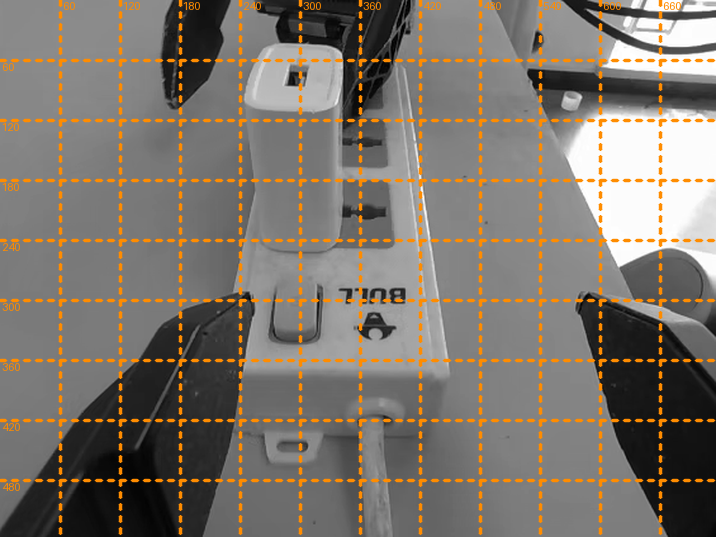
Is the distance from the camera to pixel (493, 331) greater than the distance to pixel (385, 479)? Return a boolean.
true
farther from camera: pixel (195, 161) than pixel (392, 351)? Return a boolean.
true
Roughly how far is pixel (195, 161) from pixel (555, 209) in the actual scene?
6 in
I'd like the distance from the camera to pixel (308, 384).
5 in
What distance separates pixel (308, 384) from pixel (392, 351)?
1 in
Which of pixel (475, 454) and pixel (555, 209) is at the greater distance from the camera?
pixel (555, 209)
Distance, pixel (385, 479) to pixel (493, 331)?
3 in
